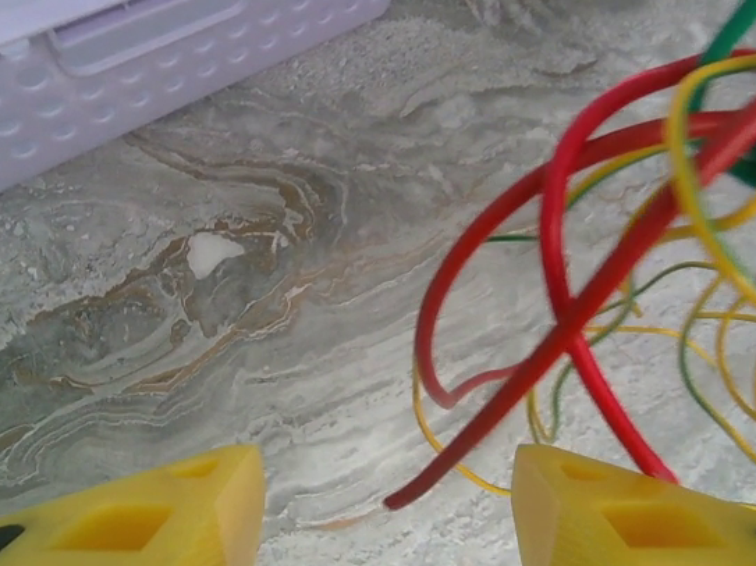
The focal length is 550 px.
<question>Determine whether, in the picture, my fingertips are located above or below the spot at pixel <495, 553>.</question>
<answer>above</answer>
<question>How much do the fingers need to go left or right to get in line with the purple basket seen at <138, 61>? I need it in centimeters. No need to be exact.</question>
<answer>left by 9 centimeters</answer>
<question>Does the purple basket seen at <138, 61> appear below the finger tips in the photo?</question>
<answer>no</answer>
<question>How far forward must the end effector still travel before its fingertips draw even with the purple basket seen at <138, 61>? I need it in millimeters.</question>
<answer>135 millimeters</answer>
